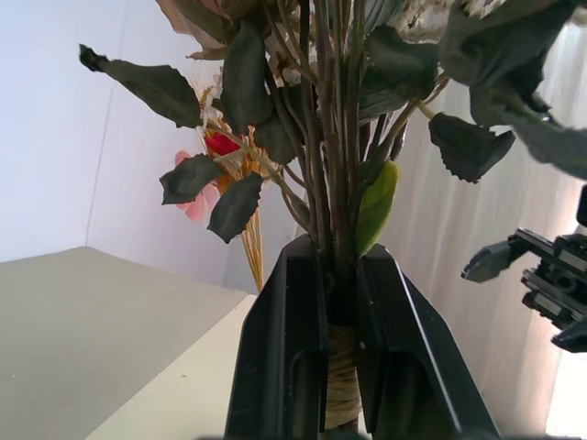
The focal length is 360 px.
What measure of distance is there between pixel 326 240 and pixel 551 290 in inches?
9.30

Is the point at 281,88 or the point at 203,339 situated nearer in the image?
the point at 281,88

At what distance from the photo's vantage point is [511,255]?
25.1cm

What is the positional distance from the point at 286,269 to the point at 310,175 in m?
0.023

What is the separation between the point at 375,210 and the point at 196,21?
64 mm

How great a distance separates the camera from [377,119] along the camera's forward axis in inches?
3.21

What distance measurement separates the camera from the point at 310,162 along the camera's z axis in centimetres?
8.3

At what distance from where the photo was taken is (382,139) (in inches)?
3.25

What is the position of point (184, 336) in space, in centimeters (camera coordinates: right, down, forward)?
(-15.6, 16.5, 51.4)

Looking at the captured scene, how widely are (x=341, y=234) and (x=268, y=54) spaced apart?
47 mm

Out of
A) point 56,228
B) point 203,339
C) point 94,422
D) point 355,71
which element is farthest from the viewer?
point 56,228

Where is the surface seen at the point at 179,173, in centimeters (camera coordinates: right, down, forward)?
(-3.3, -1.4, 10.2)

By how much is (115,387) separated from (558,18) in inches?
17.58

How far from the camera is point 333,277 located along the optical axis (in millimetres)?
82

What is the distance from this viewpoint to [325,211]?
0.271 feet

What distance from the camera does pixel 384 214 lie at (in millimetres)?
79

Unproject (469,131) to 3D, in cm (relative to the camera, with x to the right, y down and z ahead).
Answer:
(4.2, -2.2, 8.7)

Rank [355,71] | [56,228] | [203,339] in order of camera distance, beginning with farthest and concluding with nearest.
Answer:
[56,228]
[203,339]
[355,71]

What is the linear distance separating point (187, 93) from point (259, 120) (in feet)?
0.082

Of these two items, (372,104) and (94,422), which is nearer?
(372,104)

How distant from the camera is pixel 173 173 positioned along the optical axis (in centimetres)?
10.3

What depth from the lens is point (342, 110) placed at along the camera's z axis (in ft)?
0.253

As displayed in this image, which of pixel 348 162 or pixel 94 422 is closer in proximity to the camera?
pixel 348 162
